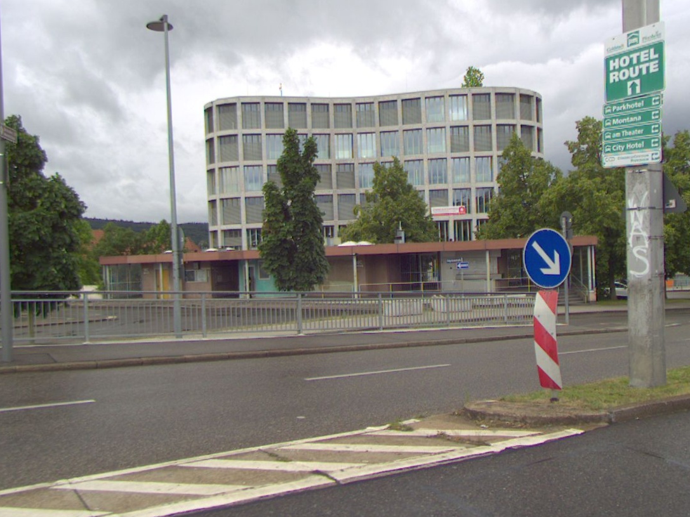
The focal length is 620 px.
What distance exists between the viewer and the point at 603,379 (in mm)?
7717

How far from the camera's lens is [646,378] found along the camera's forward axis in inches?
291

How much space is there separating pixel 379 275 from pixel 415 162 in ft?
130

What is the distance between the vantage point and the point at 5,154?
40.5ft

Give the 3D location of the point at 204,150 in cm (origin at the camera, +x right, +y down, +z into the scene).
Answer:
(-1745, -1301, 7726)

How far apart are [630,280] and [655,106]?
76.4 inches

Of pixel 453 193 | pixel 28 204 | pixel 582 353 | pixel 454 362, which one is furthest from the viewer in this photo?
pixel 453 193

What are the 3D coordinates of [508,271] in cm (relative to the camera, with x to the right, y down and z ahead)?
(1248, 95, 4794)

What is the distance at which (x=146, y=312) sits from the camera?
13.0 metres

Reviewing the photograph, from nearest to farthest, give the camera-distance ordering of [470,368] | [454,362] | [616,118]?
[616,118] → [470,368] → [454,362]

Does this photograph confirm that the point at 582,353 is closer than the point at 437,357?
No

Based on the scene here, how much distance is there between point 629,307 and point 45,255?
34.6 feet

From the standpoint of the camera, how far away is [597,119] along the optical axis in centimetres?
764

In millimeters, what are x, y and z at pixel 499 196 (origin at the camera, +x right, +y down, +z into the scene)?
(11672, -4502, 47659)

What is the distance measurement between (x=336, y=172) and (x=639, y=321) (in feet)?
230

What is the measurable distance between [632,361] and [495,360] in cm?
322

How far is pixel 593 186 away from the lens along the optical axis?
139 ft

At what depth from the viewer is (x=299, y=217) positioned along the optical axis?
1544 centimetres

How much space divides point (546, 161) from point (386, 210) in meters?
12.8

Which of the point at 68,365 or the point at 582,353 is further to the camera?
the point at 582,353

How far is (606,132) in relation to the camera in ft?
24.8

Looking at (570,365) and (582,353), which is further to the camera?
(582,353)

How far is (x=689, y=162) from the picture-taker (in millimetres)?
42817
